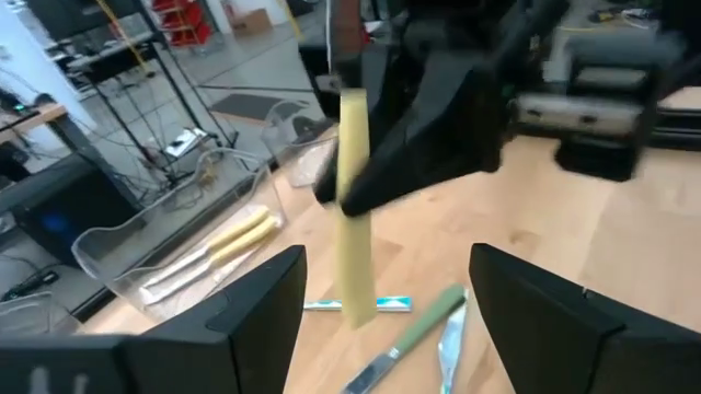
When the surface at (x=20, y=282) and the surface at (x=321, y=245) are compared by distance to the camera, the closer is the surface at (x=321, y=245).
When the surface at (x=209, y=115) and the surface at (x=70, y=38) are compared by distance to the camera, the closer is the surface at (x=70, y=38).
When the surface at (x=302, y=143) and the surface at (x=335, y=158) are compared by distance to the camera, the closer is the surface at (x=335, y=158).
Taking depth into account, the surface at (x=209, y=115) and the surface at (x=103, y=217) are 1.48 m apart.
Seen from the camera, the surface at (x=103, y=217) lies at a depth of 2.28 m.
